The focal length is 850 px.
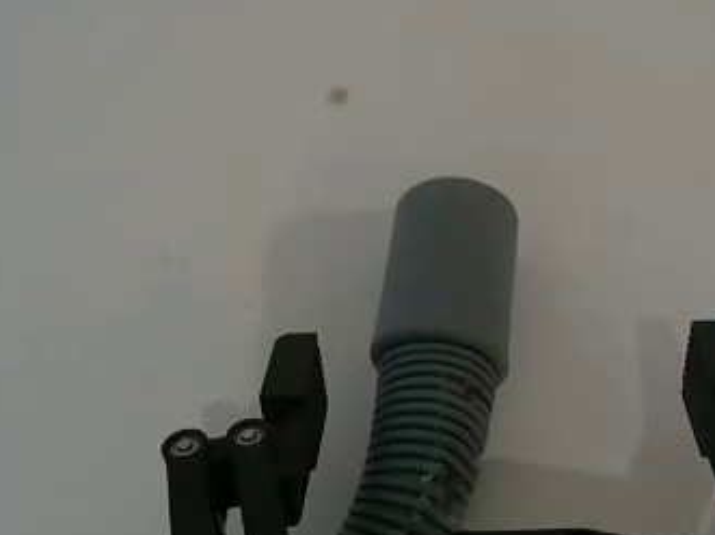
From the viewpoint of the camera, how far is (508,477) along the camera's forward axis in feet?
0.58

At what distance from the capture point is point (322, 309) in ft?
0.66

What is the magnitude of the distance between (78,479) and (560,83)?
0.15 metres

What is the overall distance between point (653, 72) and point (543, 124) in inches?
1.40

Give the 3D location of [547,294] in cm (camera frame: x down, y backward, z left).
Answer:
(0.6, -19.6, -4.5)

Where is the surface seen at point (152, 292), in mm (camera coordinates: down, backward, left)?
(6, -211, 48)

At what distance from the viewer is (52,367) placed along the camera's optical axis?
0.674 ft

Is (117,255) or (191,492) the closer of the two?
(191,492)

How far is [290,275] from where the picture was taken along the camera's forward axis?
208mm

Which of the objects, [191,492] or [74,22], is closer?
[191,492]

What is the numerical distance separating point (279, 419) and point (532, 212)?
0.279ft

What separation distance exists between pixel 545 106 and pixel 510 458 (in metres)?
0.10

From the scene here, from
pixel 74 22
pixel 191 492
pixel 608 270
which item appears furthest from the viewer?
pixel 74 22

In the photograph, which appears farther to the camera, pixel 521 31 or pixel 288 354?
pixel 521 31

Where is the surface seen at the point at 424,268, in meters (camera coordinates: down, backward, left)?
(0.000, -0.161, -0.013)

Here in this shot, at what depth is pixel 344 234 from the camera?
211mm

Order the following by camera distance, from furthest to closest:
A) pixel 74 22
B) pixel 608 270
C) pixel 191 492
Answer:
pixel 74 22
pixel 608 270
pixel 191 492

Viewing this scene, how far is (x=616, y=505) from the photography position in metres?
0.17

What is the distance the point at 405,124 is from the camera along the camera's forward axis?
224 mm

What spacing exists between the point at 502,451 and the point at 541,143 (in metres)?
0.08

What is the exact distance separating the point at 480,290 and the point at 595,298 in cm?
4.8

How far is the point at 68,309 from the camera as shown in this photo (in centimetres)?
21.2

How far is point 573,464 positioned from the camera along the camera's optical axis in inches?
6.93
